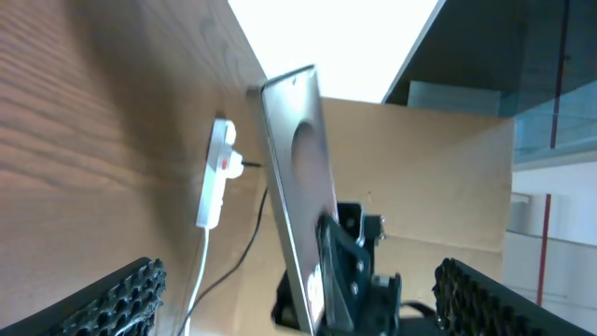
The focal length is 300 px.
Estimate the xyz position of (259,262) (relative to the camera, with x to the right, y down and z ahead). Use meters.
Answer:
(-0.135, 0.311, 0.999)

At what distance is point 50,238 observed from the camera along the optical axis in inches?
10.42

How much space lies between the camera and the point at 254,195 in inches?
40.31

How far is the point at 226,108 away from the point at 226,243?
0.356 meters

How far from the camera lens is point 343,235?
0.746 ft

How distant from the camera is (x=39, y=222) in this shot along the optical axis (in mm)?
251

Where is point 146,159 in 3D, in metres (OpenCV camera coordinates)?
(-0.199, -0.012, 0.391)

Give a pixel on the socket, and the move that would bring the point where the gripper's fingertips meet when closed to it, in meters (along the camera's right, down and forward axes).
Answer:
(216,173), offset (-0.158, -0.025, 0.480)

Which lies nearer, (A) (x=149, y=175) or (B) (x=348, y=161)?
(A) (x=149, y=175)

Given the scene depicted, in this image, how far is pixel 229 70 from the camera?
62.7 centimetres

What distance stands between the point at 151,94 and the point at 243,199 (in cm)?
55.0

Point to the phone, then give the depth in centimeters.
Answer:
(298, 177), 17.6 centimeters

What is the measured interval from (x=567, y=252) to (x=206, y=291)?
125.37 inches

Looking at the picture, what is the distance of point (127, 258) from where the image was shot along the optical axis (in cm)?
37.9

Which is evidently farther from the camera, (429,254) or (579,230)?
(579,230)

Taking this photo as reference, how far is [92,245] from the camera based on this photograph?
12.44 inches

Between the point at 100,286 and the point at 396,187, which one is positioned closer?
the point at 100,286

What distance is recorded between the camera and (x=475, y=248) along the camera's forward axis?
900 mm

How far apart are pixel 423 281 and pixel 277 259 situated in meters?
0.458
